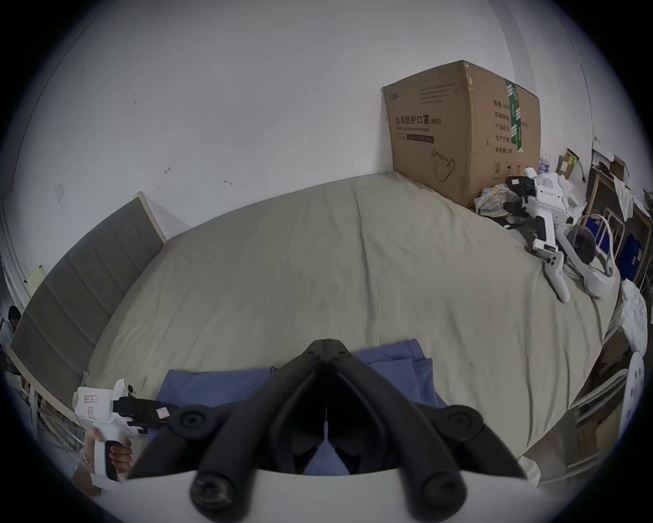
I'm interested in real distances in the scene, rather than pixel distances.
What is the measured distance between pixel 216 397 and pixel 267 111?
107.6 cm

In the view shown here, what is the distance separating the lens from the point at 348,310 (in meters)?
0.321

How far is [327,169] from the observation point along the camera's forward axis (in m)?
0.957

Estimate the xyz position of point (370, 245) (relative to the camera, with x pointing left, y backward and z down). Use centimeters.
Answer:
(-10.6, -45.3, -3.9)

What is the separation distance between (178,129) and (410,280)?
123.2 centimetres

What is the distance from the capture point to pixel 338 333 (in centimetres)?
28.9

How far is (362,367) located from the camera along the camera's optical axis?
7.6cm

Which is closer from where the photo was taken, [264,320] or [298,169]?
[264,320]

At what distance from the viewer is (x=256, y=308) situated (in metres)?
0.363

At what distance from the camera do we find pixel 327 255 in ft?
1.491

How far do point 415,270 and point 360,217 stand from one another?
0.276 metres

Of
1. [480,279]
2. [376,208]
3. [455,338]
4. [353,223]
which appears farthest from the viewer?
[376,208]

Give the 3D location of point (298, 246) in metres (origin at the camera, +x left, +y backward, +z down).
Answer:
(0.076, -0.514, -0.041)

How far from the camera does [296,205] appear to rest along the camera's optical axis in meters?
0.789

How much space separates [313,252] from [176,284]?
469 mm

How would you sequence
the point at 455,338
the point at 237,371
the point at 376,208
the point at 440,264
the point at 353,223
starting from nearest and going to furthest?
the point at 455,338, the point at 237,371, the point at 440,264, the point at 353,223, the point at 376,208

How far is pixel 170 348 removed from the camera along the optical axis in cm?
30.7

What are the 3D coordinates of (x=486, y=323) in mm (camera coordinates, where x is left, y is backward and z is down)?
(-258, -229, 99)

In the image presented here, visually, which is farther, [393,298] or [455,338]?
[393,298]

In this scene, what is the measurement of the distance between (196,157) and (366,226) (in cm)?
96.0

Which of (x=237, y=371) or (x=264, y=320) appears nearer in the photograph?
(x=237, y=371)

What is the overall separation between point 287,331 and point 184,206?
3.543 feet

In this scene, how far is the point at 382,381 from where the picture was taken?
0.065m
